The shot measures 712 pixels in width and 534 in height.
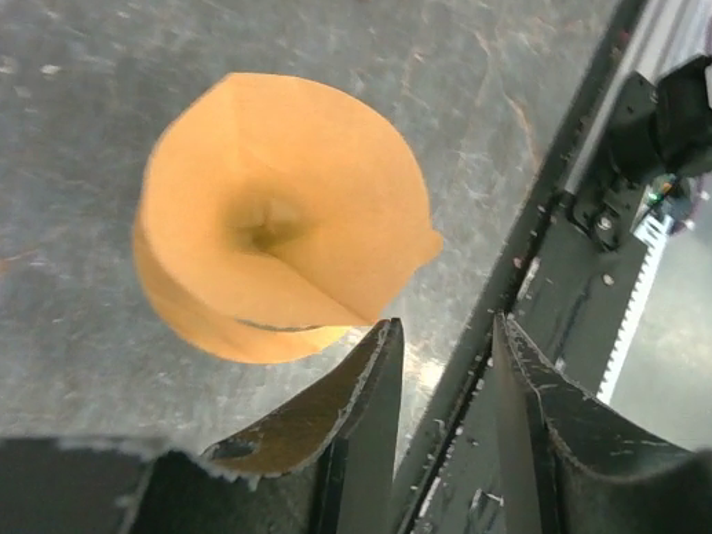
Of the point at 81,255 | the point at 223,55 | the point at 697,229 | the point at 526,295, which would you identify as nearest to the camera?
the point at 81,255

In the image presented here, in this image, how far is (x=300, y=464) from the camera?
0.066m

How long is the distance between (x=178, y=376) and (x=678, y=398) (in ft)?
1.494

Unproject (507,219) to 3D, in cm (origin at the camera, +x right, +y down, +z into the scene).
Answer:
(13.7, -4.3, 52.4)

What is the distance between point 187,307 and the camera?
287 mm

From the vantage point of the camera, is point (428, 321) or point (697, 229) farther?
point (697, 229)

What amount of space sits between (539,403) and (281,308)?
6.09 inches

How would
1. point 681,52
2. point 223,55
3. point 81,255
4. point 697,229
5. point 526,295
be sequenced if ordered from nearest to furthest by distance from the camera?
point 81,255, point 223,55, point 526,295, point 697,229, point 681,52

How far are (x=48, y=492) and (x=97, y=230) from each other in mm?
417

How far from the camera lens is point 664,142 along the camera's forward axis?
0.476m

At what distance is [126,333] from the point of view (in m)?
0.417

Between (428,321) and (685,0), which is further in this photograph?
(685,0)

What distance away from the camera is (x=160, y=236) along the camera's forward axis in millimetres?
222

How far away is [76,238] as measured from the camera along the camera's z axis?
41.7 centimetres

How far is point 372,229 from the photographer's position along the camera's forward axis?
269 millimetres

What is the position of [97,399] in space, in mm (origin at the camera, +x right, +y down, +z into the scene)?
(-160, 84, 406)

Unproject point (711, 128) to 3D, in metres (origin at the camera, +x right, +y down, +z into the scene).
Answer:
(0.278, -0.109, 0.426)

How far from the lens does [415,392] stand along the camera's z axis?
47.1 cm

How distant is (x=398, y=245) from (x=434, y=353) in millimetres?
243

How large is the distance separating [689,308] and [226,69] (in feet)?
1.614

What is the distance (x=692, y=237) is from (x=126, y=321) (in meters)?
0.539

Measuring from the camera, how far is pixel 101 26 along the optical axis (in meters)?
0.443

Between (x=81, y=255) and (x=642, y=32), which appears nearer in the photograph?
(x=81, y=255)
